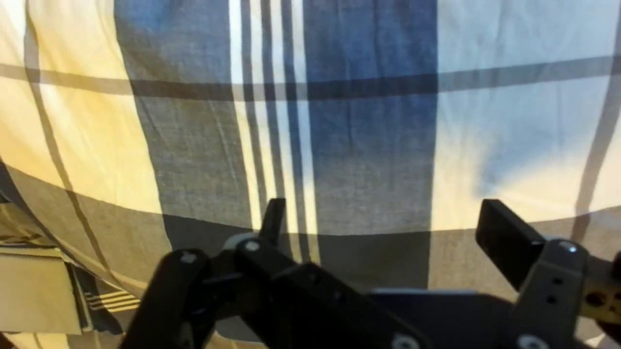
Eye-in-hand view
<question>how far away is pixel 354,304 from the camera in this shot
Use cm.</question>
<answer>~8.2 centimetres</answer>
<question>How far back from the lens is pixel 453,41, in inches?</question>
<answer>~5.8 inches</answer>
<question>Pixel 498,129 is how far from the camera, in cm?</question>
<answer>~16.0 centimetres</answer>
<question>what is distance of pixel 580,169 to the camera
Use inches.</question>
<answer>~6.6 inches</answer>
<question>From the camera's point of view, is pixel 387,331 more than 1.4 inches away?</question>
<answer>Yes</answer>
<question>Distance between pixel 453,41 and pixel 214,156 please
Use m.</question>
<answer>~0.127 metres</answer>
